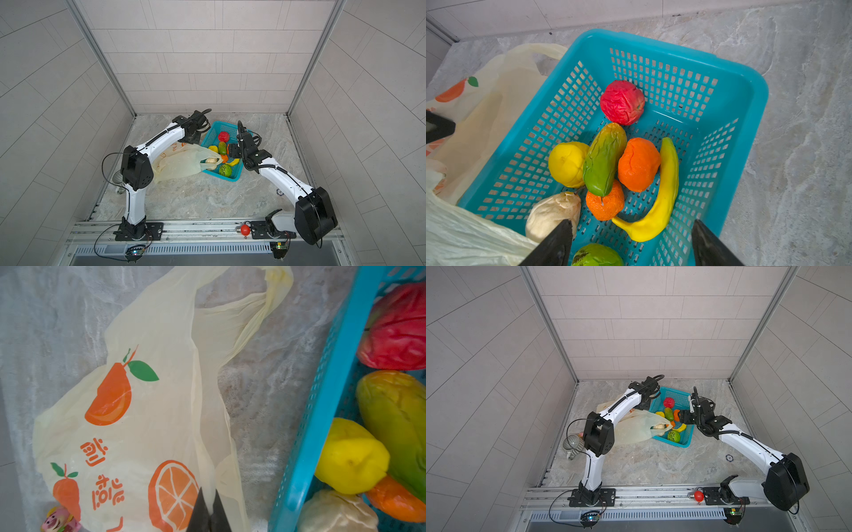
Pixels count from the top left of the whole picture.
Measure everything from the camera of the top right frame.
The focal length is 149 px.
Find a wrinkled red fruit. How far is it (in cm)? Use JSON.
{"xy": [621, 102], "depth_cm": 22.2}
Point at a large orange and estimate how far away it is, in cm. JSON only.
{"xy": [639, 164], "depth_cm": 18.8}
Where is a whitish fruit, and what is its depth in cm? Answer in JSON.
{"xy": [551, 211], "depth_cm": 20.0}
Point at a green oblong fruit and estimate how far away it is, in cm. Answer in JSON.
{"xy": [604, 158], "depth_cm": 19.4}
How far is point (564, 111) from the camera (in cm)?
24.0
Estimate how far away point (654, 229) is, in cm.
19.2
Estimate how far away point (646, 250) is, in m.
0.213
